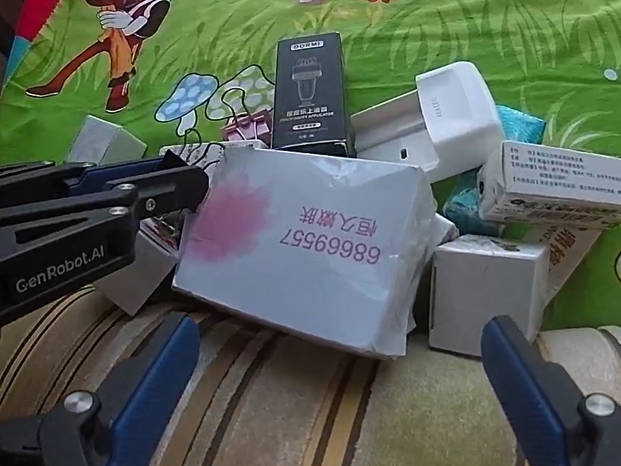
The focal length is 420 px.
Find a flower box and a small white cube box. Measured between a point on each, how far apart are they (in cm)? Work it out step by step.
Flower box: at (307, 242), depth ≈ 14.3 cm
Small white cube box: at (484, 290), depth ≈ 14.6 cm
Difference across the image ≈ 6.7 cm
Depth difference = 14.6 - 14.3 = 0.3 cm
Straight-line distance = sqrt(difference across the image^2 + depth difference^2) = sqrt(6.7^2 + 0.3^2) = 6.7 cm
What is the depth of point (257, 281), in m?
0.145
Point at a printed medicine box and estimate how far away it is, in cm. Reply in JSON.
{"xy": [568, 183], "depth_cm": 15.2}
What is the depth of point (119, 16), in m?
0.368
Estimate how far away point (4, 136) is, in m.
0.285
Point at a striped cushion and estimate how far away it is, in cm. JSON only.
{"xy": [335, 460], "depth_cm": 11.5}
